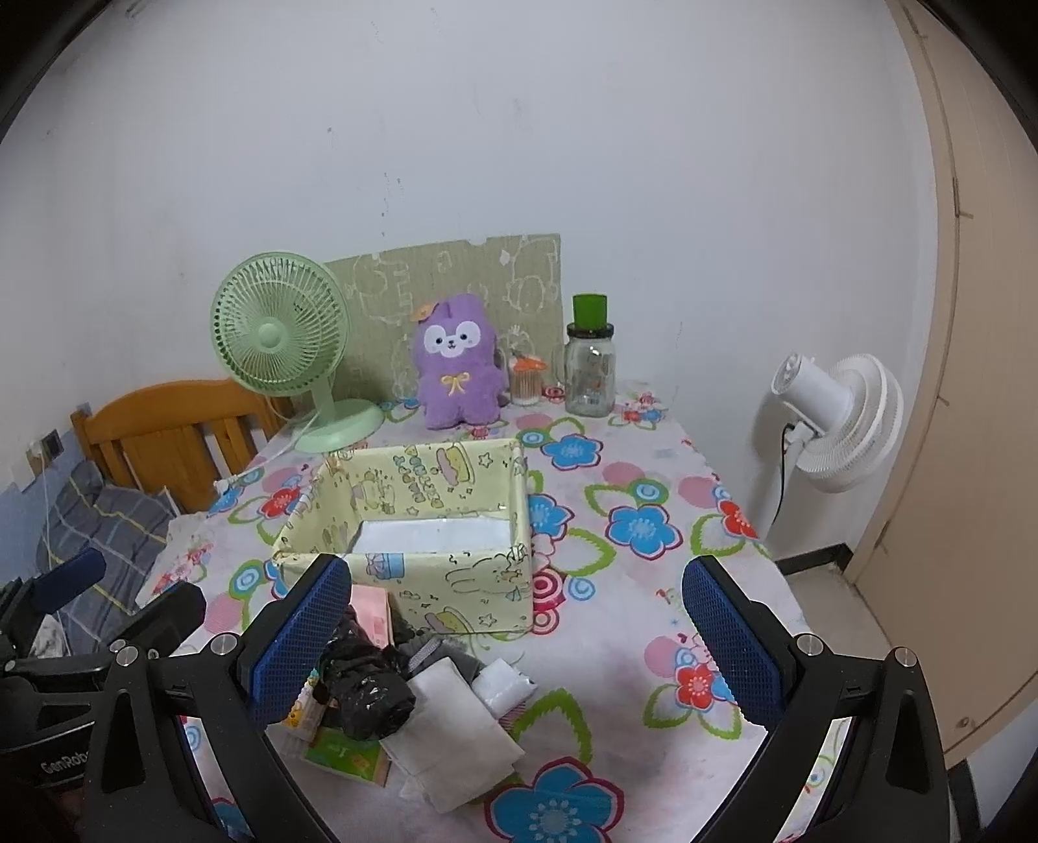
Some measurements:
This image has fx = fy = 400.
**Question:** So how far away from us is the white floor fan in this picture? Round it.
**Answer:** about 54 cm

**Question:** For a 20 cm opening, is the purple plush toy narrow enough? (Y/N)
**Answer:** Y

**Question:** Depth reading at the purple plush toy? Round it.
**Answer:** about 59 cm

